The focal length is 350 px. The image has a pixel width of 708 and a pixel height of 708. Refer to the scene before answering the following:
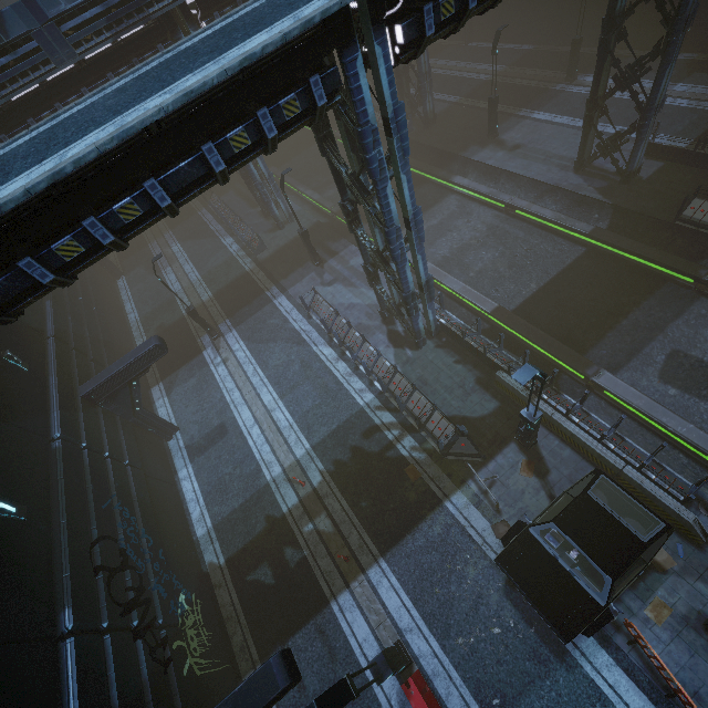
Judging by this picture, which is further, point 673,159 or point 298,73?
point 673,159

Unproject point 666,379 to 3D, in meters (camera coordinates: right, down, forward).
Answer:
(11.94, 0.99, 13.52)

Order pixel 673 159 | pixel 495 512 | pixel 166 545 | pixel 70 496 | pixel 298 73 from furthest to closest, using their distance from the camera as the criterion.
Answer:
pixel 673 159
pixel 166 545
pixel 495 512
pixel 70 496
pixel 298 73

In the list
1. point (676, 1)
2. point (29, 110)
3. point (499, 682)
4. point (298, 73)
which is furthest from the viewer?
point (676, 1)

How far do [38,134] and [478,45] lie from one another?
3941 cm

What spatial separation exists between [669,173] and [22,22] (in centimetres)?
2934

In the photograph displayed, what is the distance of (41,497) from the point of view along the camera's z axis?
966 centimetres

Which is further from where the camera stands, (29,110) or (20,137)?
(29,110)

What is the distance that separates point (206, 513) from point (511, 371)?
13.7m

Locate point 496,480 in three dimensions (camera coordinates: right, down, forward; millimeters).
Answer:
(4957, 4417, 12344)

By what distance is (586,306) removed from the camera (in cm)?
1620

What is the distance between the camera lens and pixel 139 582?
33.8ft

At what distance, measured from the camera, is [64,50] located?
14727 millimetres

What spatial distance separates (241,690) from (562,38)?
42.4 metres

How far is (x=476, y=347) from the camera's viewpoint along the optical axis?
48.1ft

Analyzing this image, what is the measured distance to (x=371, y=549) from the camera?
12312mm

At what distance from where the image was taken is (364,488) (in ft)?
44.4

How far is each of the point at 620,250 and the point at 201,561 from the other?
909 inches

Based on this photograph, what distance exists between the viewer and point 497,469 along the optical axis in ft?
41.1

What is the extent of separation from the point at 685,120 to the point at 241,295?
89.1 feet

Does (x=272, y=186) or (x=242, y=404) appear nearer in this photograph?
(x=242, y=404)

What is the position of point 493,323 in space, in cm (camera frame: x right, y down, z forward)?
(669, -145, 1692)

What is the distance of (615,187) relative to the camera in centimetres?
1825
